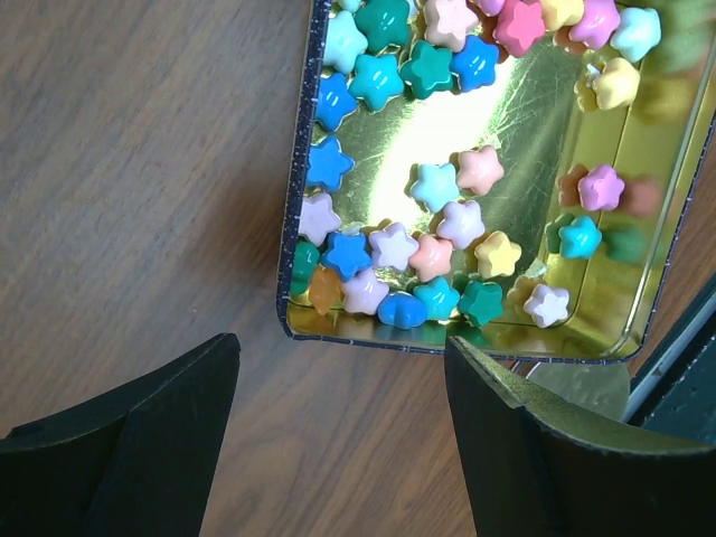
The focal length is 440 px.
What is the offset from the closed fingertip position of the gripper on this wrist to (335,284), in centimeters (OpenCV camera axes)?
(-0.6, -1.9, 5.5)

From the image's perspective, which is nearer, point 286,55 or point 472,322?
point 286,55

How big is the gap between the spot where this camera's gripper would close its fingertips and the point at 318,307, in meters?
0.056

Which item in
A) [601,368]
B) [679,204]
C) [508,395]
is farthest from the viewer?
[601,368]

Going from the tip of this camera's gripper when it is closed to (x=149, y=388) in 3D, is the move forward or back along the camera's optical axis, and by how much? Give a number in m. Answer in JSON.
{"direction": "back", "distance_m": 0.055}

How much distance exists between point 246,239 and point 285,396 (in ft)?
0.280

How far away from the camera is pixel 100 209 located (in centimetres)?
18.7

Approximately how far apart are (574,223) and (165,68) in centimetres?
20.9

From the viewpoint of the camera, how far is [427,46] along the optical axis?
18.3 centimetres

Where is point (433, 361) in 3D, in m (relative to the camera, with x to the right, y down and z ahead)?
(0.038, 0.050, 0.245)

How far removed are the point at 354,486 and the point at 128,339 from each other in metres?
0.149

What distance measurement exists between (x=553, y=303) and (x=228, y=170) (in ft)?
0.577

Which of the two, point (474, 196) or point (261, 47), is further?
point (474, 196)

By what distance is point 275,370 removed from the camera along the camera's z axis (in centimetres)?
22.4

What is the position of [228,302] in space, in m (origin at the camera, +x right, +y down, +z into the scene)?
(-0.066, 0.015, 0.210)

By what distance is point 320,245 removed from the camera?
20.1cm

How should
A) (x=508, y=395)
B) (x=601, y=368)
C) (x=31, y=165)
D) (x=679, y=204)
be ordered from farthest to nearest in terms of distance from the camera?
(x=601, y=368), (x=679, y=204), (x=31, y=165), (x=508, y=395)

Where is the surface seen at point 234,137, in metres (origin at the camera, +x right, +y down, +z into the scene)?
(-0.058, -0.060, 0.193)

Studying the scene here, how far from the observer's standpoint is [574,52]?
0.698ft

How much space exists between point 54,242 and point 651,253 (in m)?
0.275

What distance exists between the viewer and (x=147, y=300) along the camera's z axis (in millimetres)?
201

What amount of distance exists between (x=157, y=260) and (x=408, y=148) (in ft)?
0.417

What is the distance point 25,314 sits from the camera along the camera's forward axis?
0.625 ft

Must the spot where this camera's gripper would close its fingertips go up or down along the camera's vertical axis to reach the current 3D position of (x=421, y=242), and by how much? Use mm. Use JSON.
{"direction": "up", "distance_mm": 39}

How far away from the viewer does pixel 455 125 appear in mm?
208

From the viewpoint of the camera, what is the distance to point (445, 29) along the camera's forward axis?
181 mm

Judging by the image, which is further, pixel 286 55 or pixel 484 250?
pixel 484 250
